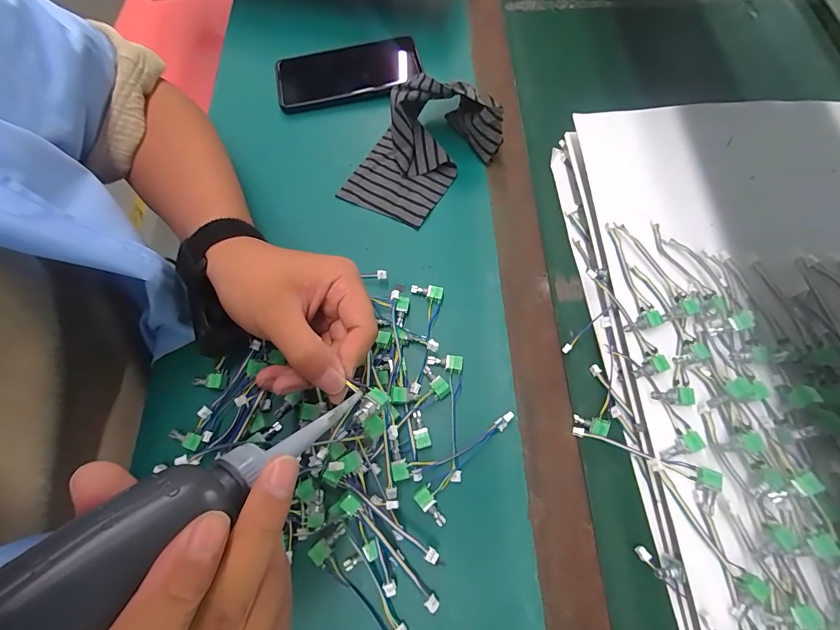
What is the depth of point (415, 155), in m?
0.346
